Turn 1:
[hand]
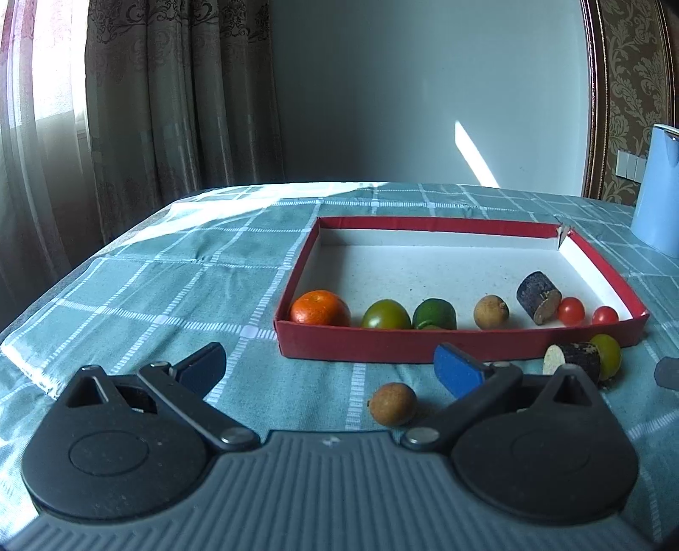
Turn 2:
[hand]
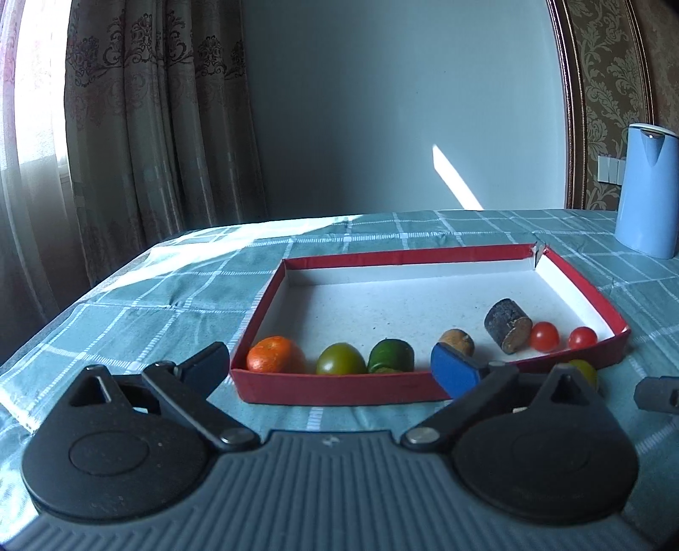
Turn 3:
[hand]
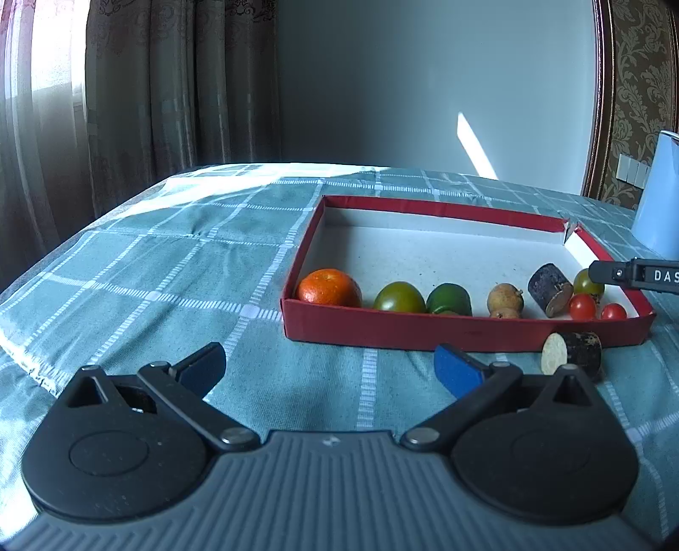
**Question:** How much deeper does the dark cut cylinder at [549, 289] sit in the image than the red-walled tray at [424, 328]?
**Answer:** 2.8 centimetres

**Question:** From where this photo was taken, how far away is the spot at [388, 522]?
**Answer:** 3.8 centimetres

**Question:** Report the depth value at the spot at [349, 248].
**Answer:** 30.6 centimetres

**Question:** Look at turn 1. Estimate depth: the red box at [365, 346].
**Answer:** 19.7 centimetres

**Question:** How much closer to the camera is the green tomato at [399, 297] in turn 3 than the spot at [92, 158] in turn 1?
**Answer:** 36.4 centimetres

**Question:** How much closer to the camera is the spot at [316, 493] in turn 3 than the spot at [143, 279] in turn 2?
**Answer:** 39.7 centimetres

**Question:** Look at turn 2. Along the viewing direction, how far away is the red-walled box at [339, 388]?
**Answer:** 18.9 centimetres

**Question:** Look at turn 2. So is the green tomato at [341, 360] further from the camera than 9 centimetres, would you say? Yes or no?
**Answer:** yes

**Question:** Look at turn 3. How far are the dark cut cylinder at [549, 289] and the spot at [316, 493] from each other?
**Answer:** 24.2 centimetres

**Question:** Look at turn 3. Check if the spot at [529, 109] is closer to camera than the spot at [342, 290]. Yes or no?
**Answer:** no

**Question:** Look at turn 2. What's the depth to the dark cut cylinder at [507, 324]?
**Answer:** 21.5 centimetres

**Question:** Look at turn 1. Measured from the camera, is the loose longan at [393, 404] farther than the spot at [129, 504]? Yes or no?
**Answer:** yes

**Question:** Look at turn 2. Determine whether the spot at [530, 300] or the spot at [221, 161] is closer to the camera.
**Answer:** the spot at [530, 300]

